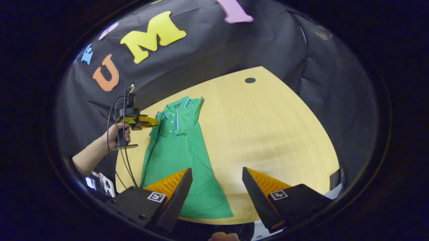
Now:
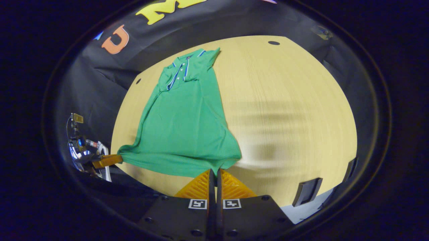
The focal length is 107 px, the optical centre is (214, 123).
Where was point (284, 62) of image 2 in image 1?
[259, 106]
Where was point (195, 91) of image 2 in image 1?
[186, 146]
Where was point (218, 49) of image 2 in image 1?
[201, 97]
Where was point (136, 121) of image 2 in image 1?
[139, 167]
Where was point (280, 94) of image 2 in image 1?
[254, 144]
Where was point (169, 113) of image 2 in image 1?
[168, 164]
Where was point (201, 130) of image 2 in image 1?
[195, 179]
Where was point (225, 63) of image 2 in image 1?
[207, 116]
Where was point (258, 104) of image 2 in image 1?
[236, 156]
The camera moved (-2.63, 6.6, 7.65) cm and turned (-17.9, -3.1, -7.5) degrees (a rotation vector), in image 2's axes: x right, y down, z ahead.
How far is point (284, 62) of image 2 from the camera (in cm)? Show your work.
Match in image 1: (259, 106)
Lens distortion: too large to triangulate
Depth ~ 22.3 cm
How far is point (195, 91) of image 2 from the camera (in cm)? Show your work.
Match in image 1: (186, 146)
Lens distortion: too large to triangulate
Depth ~ 28.8 cm
